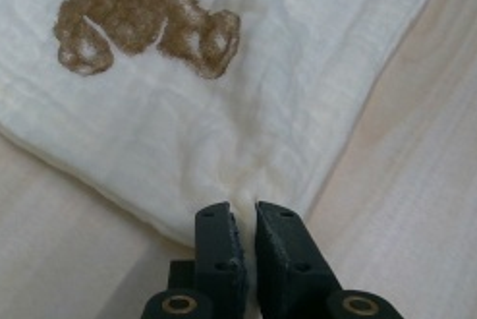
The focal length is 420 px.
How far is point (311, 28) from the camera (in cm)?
13.8
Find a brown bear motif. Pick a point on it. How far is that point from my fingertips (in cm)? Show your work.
Where the fingertips would meet: at (242, 240), depth ≈ 11.4 cm
Brown bear motif: at (140, 10), depth ≈ 13.0 cm
Forward = object depth - fingertip depth = 13.0 - 11.4 = 1.6 cm
Right of the fingertips ≈ -3.0 cm
Down from the fingertips ≈ -7.0 cm
Total distance = √(forward² + right² + down²) = √(1.6² + (-3.0)² + (-7.0)²) = 7.8 cm
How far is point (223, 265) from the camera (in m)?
0.077
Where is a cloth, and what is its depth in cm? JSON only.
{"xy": [180, 140], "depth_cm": 11.1}
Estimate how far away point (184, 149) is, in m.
0.110
